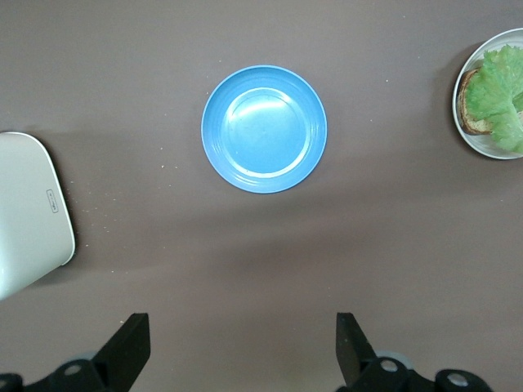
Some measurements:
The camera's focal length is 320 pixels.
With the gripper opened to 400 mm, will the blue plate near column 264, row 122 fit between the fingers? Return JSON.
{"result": true}

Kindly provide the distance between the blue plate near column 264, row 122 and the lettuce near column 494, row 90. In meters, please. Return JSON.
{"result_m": 0.352}

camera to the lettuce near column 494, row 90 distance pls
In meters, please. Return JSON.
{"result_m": 0.474}

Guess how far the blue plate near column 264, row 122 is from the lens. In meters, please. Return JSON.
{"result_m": 0.511}

